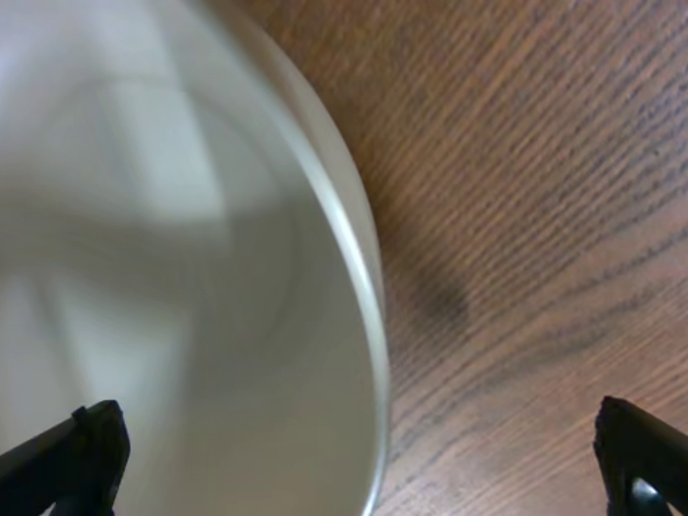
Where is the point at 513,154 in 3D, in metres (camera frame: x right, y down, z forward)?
(0.042, -0.025, 0.113)

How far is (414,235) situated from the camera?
128 millimetres

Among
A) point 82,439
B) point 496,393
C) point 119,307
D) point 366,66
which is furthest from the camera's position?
point 119,307

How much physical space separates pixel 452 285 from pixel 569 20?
7.0 cm

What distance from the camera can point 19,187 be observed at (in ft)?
0.51

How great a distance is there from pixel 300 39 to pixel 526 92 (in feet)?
0.18

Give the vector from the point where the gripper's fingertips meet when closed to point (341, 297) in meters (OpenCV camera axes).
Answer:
(-0.002, -0.023, 0.042)

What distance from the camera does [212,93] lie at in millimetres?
125

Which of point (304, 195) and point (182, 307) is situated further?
point (182, 307)

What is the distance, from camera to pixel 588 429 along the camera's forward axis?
0.14 metres

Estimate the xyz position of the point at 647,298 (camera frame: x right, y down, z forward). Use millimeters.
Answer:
(79, 11, 119)

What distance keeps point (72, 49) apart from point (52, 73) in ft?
0.04

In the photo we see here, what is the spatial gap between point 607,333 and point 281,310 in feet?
0.31

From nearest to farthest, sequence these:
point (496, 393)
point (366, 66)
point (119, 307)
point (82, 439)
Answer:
point (82, 439), point (366, 66), point (496, 393), point (119, 307)

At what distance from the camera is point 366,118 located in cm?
11.8

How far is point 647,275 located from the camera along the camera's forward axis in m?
0.12

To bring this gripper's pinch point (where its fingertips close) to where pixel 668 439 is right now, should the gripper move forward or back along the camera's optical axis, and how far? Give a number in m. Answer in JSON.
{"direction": "back", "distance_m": 0.021}

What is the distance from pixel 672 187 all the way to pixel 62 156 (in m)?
0.17

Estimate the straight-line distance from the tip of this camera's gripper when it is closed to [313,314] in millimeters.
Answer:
53

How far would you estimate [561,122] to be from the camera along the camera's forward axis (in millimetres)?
107

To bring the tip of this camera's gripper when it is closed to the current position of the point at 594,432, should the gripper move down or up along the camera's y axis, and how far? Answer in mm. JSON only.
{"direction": "down", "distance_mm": 18}

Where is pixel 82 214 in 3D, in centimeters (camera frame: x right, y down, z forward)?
(-8.7, -1.4, 15.4)

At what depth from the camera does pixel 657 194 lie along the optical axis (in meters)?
0.11

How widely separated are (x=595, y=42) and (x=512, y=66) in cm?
1.7

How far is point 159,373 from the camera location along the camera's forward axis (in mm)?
174

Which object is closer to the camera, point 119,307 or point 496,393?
point 496,393

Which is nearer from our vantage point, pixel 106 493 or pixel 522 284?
pixel 106 493
